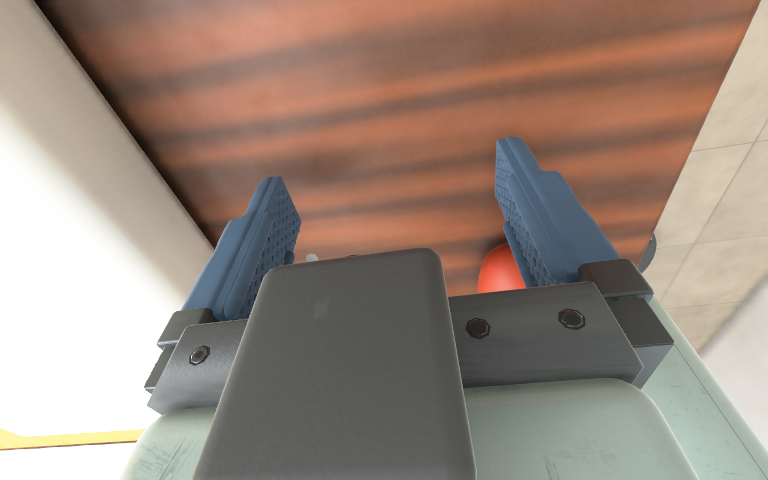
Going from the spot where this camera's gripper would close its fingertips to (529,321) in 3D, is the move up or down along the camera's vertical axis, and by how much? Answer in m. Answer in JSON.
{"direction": "down", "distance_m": 0.042}

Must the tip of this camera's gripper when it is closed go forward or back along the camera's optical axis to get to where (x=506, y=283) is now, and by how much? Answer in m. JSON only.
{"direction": "forward", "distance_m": 0.028}

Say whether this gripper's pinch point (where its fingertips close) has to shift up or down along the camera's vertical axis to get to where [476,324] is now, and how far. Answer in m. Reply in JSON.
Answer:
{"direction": "down", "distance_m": 0.043}

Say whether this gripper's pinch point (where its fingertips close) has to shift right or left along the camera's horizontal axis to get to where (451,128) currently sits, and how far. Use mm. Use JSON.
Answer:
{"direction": "right", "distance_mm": 29}

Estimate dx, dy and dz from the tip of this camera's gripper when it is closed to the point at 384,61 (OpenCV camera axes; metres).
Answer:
(-0.002, -0.048, -0.017)

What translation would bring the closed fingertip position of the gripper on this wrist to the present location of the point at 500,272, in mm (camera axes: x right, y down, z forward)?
(62, 44, 30)

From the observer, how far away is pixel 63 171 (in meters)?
0.123

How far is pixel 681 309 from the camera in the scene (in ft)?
4.855

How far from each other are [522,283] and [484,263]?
0.084 feet

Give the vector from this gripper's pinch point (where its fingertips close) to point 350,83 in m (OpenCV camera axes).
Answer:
(-0.017, -0.042, -0.011)

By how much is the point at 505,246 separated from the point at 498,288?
0.083 ft

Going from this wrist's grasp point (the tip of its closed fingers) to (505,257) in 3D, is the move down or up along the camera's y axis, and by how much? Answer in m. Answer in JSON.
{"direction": "down", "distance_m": 0.035}

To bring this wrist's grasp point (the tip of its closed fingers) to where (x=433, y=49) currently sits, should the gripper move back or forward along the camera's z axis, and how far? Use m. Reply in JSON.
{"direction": "back", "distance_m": 0.020}

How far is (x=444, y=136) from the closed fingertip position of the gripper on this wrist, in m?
0.036

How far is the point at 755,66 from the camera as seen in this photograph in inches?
32.21

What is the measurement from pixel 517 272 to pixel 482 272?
0.072ft

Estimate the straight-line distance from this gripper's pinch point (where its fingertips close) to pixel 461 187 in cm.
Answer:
4.6

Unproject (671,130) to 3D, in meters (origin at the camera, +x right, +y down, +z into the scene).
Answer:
(0.135, -0.051, 0.159)

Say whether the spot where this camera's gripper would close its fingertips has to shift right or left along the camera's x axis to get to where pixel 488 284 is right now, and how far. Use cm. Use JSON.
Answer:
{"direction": "right", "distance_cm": 5.7}

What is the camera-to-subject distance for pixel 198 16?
129 mm
